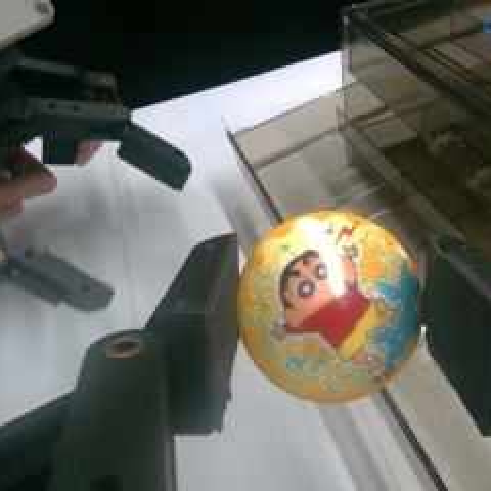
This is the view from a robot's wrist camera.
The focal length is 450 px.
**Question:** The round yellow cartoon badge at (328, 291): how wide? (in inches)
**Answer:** Something like 1.5 inches.

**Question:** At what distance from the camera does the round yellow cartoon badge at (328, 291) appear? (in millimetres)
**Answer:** It's roughly 85 millimetres from the lens.

